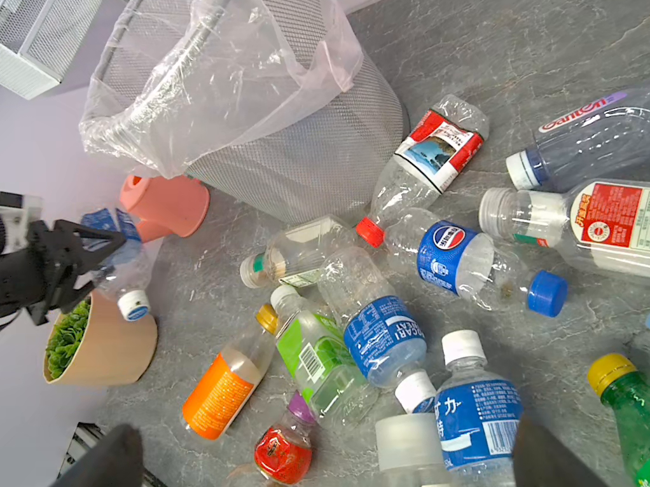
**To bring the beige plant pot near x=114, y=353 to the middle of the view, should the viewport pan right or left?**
left

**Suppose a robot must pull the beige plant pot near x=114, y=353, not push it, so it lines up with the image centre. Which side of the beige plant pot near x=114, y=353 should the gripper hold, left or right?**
right

